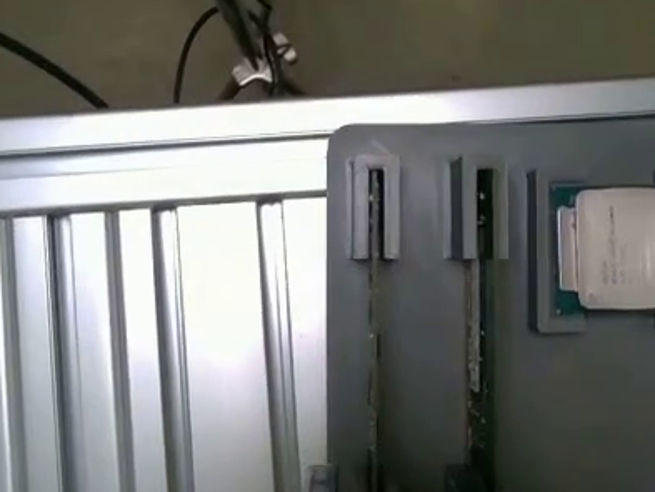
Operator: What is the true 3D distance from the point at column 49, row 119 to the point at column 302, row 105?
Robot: 0.095 m
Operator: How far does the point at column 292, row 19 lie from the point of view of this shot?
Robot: 1.084 m
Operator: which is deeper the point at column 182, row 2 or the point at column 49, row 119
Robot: the point at column 182, row 2
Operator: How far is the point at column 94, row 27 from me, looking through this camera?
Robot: 1.085 m
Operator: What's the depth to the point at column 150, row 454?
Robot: 0.244 m
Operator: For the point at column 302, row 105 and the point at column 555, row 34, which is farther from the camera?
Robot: the point at column 555, row 34
